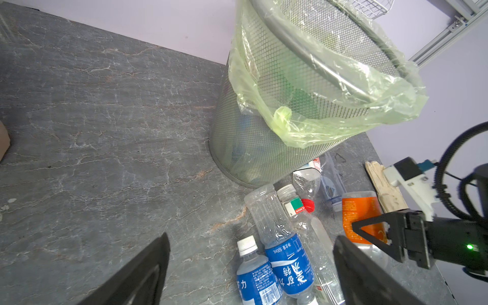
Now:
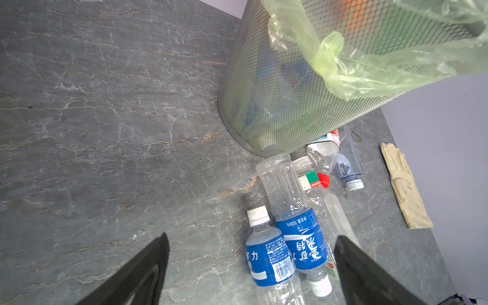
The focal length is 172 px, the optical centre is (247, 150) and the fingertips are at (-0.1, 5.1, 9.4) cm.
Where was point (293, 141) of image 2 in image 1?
[276, 174]
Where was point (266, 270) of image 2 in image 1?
[254, 298]
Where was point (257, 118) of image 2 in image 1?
[240, 158]
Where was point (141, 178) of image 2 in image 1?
[142, 219]
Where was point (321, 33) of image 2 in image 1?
[274, 106]
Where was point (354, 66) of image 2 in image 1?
[303, 125]
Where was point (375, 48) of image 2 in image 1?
[314, 115]
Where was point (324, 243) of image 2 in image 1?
[309, 266]
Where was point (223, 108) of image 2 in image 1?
[213, 148]
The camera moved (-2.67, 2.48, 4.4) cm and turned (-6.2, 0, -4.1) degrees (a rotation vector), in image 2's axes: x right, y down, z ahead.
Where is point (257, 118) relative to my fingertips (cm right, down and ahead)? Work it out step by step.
Same point in image 1: (240, 158)
Lens distortion: small, but non-square pixels can throw off triangulation
Depth by eye ≈ 26.5 cm
Right of the camera ≈ 1.6 cm
Down from the camera ≈ -4.6 cm
Offset = (right, down, depth) - fingertips = (1.6, -4.6, 26.5) - (-0.1, 5.1, 9.4) = (1.7, -9.7, 17.1) cm
If I closed now, would that point be between the fingertips? no
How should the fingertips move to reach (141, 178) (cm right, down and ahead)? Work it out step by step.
Same point in image 1: (142, 219)
Lens distortion: small, but non-square pixels can throw off triangulation
Depth by eye ≈ 24.5 cm
Right of the camera ≈ -15.0 cm
Down from the camera ≈ 3.8 cm
Offset = (right, down, depth) - fingertips = (-15.0, 3.8, 24.5) - (-0.1, 5.1, 9.4) = (-14.9, -1.3, 15.1) cm
If I closed now, would that point be between the fingertips? no
